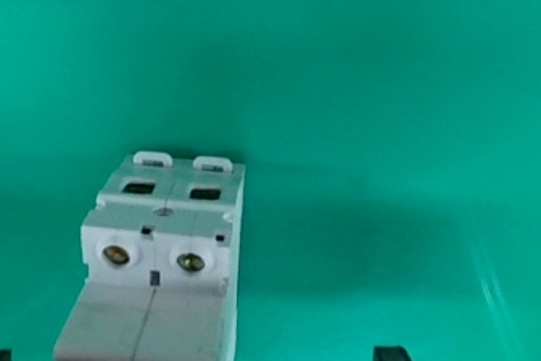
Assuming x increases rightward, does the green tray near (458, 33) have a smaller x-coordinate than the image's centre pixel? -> No.
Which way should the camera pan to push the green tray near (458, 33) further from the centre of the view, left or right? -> Left.
